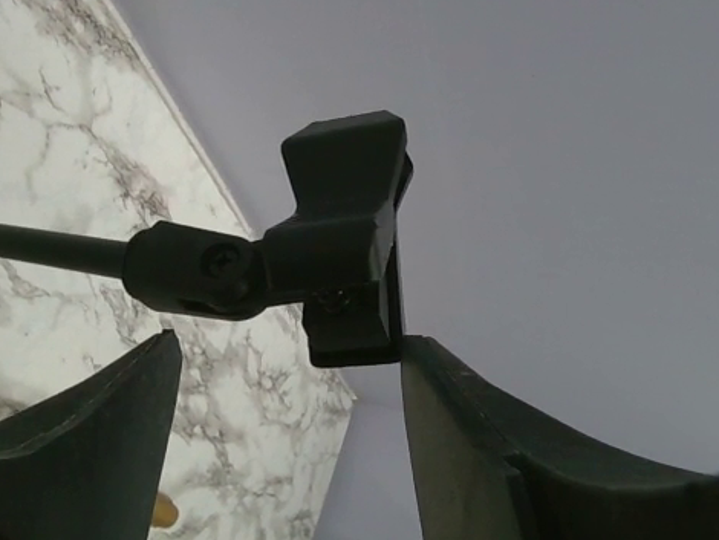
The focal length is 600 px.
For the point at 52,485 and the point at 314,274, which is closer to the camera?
the point at 52,485

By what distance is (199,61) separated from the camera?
1.588ft

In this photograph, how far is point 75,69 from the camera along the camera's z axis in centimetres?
42.0

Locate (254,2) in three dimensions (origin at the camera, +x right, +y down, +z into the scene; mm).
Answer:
(-74, -189, 417)

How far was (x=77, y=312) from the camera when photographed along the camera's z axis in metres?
0.45

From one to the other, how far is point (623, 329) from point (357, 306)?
1.920 feet

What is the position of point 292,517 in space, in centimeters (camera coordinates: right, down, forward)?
(-10.4, 38.3, 91.8)

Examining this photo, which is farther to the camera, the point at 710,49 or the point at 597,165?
the point at 597,165

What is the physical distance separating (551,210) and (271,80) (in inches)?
10.17

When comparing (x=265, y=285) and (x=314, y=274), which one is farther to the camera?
(x=265, y=285)

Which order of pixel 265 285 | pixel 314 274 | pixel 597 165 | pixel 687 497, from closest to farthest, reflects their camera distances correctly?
pixel 687 497 < pixel 314 274 < pixel 265 285 < pixel 597 165

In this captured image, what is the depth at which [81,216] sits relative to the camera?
0.44 m

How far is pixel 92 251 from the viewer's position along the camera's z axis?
17.3cm

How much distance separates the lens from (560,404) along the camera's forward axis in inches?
34.60

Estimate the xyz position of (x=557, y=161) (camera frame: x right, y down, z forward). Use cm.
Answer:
(15.1, -8.3, 46.8)

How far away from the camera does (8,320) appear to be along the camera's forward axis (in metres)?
0.39

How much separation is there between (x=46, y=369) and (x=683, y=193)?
49.2cm

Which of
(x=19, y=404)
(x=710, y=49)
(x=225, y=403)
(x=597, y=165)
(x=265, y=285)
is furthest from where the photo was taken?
(x=225, y=403)

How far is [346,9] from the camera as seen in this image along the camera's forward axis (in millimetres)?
403

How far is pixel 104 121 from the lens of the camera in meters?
0.45

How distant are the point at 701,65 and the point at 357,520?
904 mm

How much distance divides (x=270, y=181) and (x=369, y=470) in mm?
673

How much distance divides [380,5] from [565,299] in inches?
14.69
